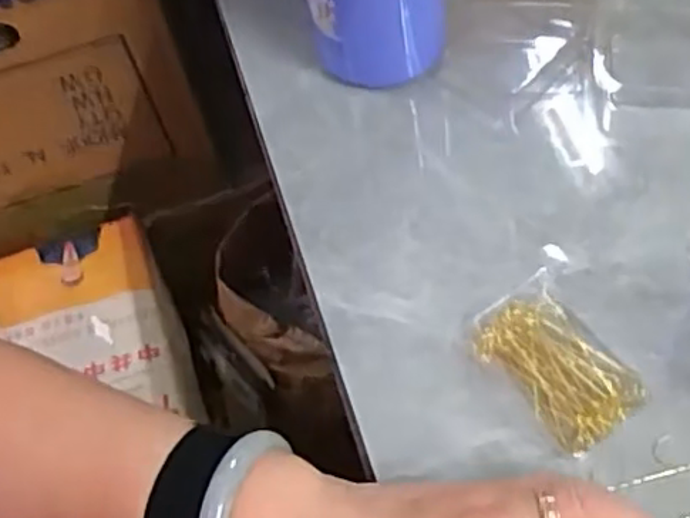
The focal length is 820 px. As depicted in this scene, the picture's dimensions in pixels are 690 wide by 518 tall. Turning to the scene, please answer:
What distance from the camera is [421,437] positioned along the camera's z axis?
36.7cm

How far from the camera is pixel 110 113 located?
75.9 cm

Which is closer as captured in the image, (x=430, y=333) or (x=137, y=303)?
(x=430, y=333)

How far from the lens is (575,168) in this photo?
1.419ft

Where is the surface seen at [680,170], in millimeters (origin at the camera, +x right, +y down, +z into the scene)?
(178, -47, 428)

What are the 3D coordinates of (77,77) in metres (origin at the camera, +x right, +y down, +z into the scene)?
(-0.227, -0.154, 0.714)

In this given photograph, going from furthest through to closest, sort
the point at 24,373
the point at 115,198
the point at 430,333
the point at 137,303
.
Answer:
the point at 115,198 → the point at 137,303 → the point at 430,333 → the point at 24,373

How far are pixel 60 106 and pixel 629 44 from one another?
490mm

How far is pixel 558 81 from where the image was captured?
1.519 ft

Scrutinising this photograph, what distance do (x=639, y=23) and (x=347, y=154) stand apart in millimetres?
194

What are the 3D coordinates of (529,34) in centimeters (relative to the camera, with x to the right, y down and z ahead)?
(11.0, -13.3, 48.6)

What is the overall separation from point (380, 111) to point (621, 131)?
136 millimetres

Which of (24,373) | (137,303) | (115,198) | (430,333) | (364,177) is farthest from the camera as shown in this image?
(115,198)

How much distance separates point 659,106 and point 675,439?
0.195 meters

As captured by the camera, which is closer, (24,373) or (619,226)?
(24,373)

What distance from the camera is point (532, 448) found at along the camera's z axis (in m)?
0.354

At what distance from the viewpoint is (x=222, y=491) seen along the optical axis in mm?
324

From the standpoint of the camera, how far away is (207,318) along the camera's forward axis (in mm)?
795

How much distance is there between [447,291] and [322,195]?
94 millimetres

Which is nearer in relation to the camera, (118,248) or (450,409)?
(450,409)

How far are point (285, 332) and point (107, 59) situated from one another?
277 mm

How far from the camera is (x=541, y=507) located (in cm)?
30.4

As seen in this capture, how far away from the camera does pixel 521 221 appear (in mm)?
419
